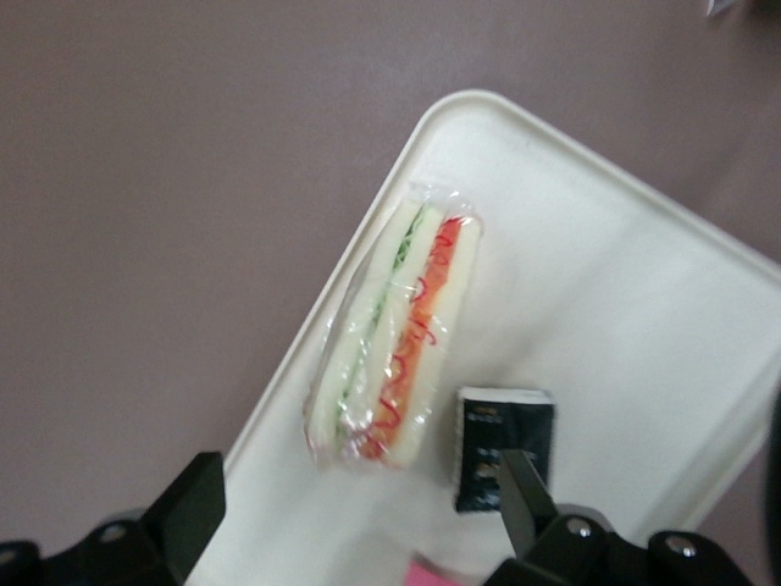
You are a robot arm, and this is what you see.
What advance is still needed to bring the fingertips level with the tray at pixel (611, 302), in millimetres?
125 mm.
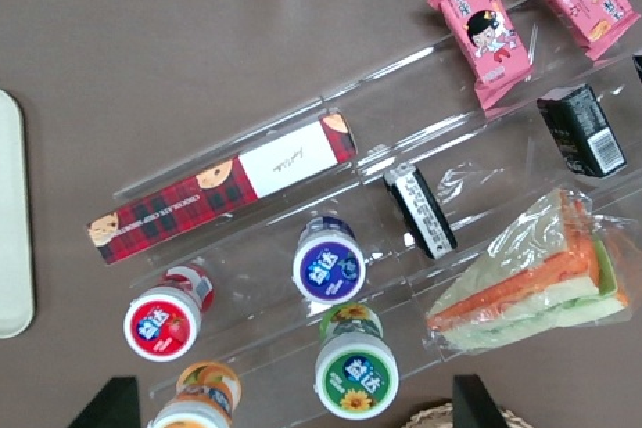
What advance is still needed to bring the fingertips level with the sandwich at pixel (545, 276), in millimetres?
180 mm.
